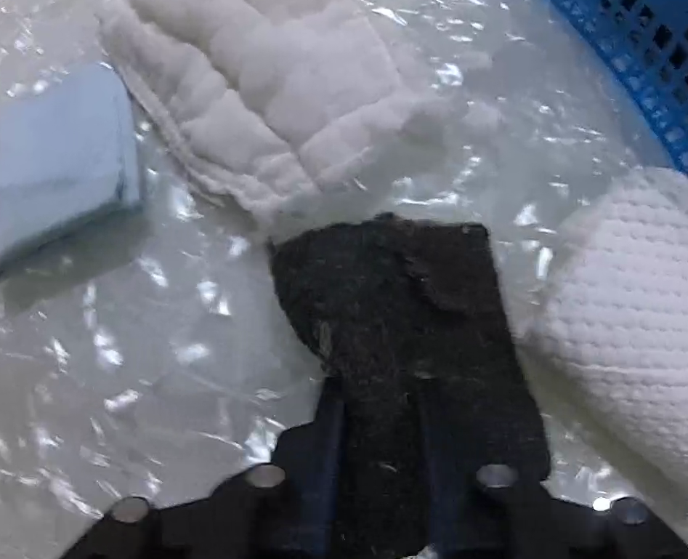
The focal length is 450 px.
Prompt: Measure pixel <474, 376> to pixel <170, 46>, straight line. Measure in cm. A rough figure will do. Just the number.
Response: 15

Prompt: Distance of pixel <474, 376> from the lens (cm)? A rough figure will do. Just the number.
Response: 11

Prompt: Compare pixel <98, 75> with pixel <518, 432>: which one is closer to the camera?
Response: pixel <518, 432>

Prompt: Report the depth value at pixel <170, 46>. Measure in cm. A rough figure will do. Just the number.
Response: 14

